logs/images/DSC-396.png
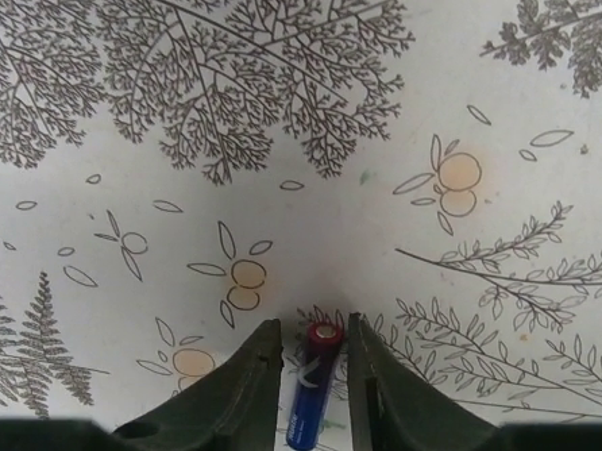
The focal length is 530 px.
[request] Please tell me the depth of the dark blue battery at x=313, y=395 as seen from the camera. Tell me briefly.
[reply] Close to 0.148m.
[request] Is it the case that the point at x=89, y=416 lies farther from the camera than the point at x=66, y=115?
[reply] yes
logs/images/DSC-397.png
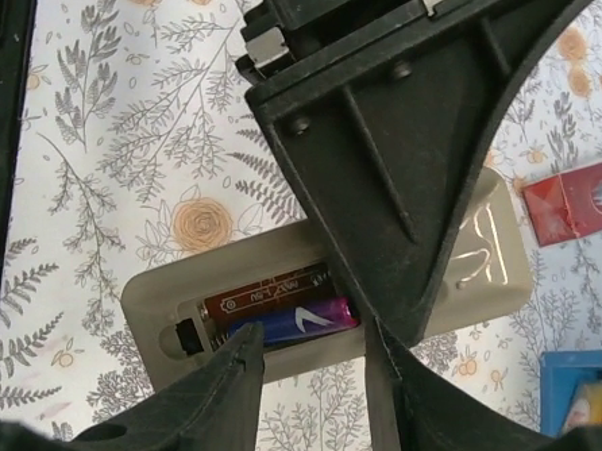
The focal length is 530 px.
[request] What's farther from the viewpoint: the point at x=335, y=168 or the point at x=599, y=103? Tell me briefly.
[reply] Farther: the point at x=599, y=103
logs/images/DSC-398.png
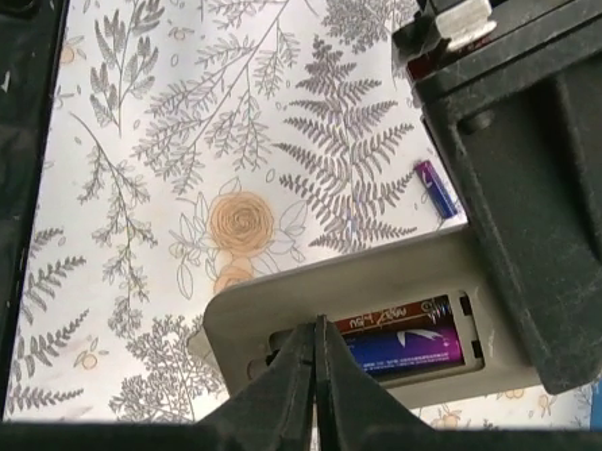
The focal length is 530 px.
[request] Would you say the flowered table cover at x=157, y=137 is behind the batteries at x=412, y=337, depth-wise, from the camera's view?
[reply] yes
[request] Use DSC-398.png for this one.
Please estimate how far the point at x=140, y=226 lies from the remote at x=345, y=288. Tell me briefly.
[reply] Somewhere around 0.198m.
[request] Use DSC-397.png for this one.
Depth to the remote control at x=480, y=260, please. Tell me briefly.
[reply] Approximately 0.158m.
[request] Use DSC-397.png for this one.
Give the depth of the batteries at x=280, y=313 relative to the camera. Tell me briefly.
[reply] 0.166m from the camera.
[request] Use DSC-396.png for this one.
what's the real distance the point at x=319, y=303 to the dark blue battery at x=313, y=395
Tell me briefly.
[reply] Estimated: 0.027m.
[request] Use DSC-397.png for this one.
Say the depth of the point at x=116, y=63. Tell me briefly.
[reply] 0.363m from the camera.
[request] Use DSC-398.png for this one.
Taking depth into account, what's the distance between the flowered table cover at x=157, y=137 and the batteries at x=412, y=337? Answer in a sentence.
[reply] It's about 0.228m.
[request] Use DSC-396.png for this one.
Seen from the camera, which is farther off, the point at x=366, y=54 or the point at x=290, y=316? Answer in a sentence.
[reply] That's the point at x=290, y=316.
